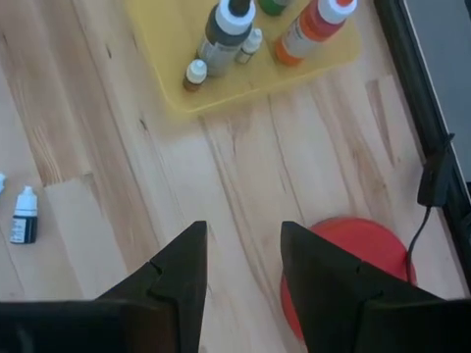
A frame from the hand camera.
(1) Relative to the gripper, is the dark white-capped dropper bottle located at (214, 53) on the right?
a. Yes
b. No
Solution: b
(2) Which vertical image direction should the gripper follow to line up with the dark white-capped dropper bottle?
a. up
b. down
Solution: a
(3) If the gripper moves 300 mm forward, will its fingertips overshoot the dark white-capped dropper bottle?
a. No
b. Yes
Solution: b
